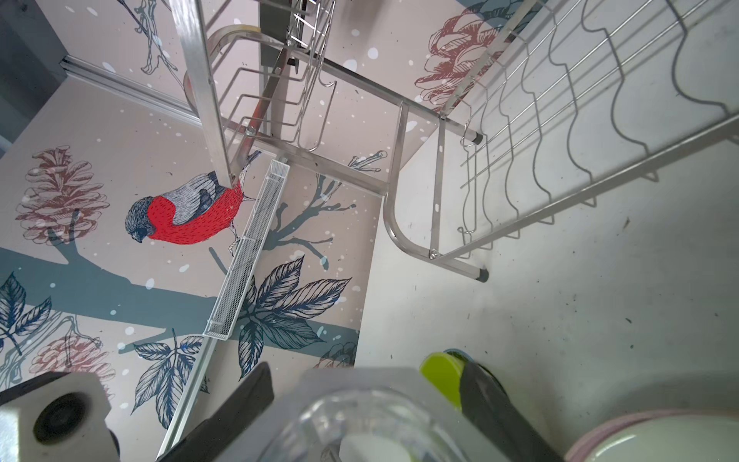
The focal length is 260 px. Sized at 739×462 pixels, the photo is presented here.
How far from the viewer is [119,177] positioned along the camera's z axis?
2.257ft

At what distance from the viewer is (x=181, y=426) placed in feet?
1.868

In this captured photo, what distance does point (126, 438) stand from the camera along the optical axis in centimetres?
55.6

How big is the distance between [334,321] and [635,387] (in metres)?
0.677

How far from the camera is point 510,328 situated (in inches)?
11.28

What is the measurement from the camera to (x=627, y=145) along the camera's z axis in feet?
0.751

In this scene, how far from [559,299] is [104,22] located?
101.3 centimetres

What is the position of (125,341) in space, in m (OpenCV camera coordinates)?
(-0.564, 0.248, 0.600)

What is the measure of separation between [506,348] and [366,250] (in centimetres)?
61.4

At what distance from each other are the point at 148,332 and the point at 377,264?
1.907ft

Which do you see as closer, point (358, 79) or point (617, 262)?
point (617, 262)

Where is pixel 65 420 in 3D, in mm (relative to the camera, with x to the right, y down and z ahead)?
(-167, 100, 142)

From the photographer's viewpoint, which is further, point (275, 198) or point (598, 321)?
point (275, 198)

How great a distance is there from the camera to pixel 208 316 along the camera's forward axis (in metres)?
0.670

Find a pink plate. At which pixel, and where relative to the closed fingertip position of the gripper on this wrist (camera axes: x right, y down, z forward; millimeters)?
[592, 435], offset (142, 73, 69)

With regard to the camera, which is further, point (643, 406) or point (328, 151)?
point (328, 151)

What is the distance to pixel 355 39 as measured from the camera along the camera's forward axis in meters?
0.537

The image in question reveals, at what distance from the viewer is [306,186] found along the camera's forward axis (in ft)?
2.850
